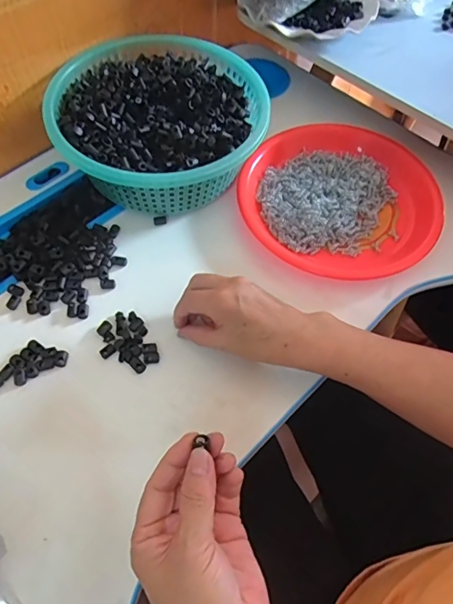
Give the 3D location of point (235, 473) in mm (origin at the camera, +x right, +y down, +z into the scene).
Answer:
(6, 112, 301)

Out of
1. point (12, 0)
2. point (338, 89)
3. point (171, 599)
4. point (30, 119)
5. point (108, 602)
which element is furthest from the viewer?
point (338, 89)

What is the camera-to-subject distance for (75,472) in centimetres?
40.0

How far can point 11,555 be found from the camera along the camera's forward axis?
1.185ft

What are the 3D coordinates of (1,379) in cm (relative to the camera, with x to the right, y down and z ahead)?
(-21.2, 7.3, 43.4)

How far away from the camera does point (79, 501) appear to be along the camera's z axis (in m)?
0.39

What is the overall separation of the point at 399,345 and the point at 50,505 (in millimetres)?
323

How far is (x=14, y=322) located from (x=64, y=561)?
230mm

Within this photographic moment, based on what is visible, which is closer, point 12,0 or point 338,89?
point 12,0

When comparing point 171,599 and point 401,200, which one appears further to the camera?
point 401,200

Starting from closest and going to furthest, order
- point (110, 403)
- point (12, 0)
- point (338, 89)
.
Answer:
point (110, 403)
point (12, 0)
point (338, 89)

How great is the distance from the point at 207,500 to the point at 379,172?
1.459 feet

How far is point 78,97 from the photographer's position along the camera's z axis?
0.52 meters

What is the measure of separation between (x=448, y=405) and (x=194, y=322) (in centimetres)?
23.3

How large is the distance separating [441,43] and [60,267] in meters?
0.60

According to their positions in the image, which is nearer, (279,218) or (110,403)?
(110,403)

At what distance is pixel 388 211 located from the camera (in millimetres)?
543

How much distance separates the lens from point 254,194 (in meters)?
0.55

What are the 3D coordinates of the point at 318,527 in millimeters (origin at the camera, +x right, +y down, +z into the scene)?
(104, 255, 522)

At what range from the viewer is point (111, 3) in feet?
1.82

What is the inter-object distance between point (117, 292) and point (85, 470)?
0.18m

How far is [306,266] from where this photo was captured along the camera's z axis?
48.6cm

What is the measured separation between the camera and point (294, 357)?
394 mm
